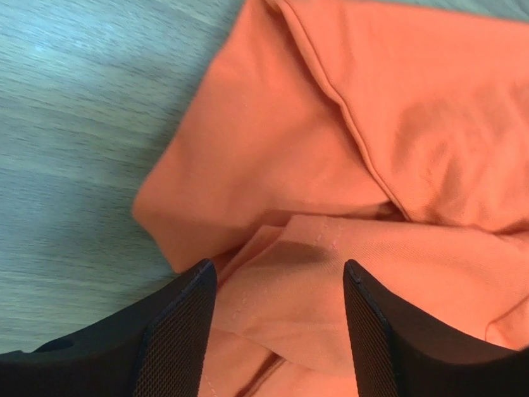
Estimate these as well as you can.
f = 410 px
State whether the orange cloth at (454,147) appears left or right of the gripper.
Right.
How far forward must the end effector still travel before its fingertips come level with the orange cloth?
Roughly 2.3 inches.
